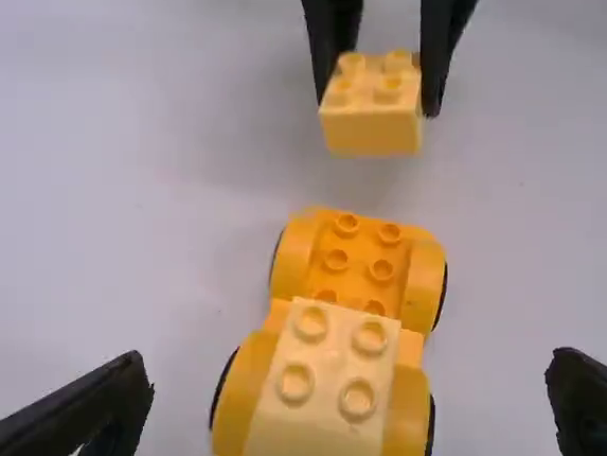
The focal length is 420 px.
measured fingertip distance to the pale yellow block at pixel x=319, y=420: 16 millimetres.
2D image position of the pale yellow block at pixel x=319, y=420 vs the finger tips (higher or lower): Lower.
